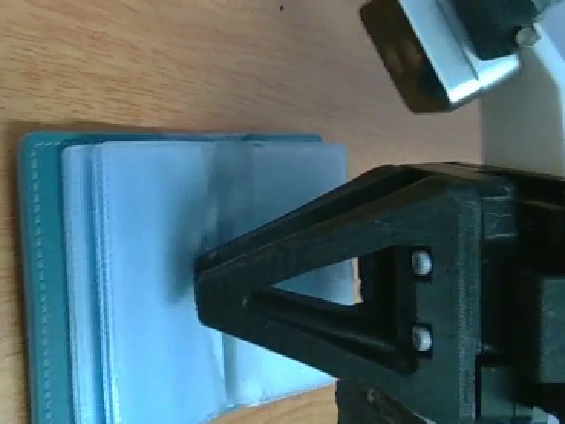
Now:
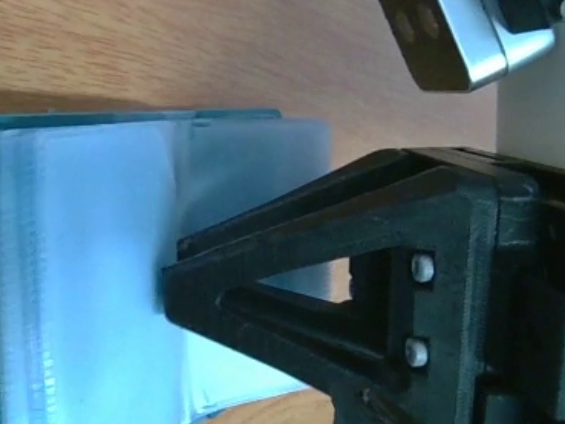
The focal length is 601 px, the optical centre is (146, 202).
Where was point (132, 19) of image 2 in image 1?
[144, 59]
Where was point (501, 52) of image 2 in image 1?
[474, 77]
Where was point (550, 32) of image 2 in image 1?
[514, 58]
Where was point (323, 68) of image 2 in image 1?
[331, 95]
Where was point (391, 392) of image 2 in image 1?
moved
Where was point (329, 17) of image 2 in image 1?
[336, 48]
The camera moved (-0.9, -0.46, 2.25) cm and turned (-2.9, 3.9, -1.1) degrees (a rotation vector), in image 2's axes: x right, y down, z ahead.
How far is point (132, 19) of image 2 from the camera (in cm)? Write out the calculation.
In image 1: (144, 59)
Lens distortion: small
Without the rotation = (144, 59) rotated by (2.9, -3.9, 1.1) degrees = (106, 26)
Parallax in x = 106 - 132 = -26 px
Pixels from centre = 106 - 146 = -40 px
Depth = (focal length * move right - pixels from centre * move ahead) / parallax = (601 * (-0.9) - (-40) * 2.25) / (-26) = (-540.9 - (-90)) / (-26) = -450.9 / (-26) = 17.3 cm
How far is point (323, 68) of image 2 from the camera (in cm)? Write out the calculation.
In image 1: (331, 95)
Lens distortion: small
Without the rotation = (331, 95) rotated by (2.9, -3.9, 1.1) degrees = (291, 69)
Parallax in x = 291 - 323 = -32 px
Pixels from centre = 291 - 146 = 145 px
Depth = (focal length * move right - pixels from centre * move ahead) / parallax = (601 * (-0.9) - 145 * 2.25) / (-32) = (-540.9 - 326.25) / (-32) = -867.15 / (-32) = 27.1 cm
